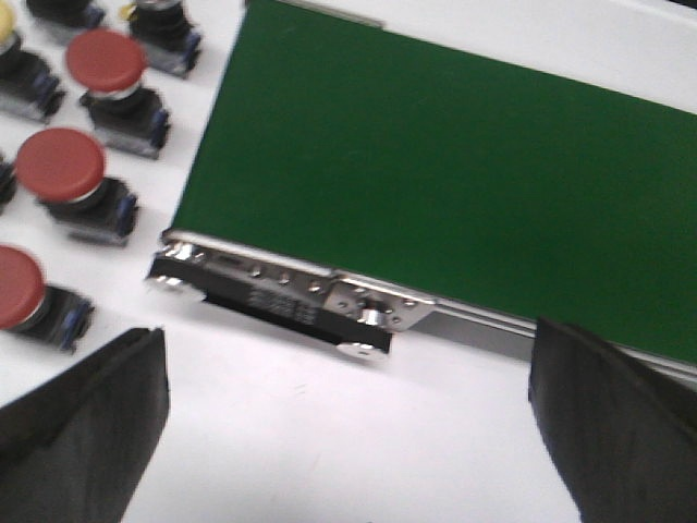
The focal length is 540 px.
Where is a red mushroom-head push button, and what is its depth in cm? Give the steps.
Pixel: (23, 288)
Edges: (22, 252), (22, 321)
Span in the image = 321 − 252 = 69 px
Physical span ≈ 3.0 cm
Distance = focal length × physical span ÷ span in the image = 540 × 3.0 ÷ 69 = 23.5 cm
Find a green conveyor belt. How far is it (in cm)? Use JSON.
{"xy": [471, 179], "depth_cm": 28.2}
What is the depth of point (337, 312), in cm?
28.2
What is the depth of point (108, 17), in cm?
36.3
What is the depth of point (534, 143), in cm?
29.6
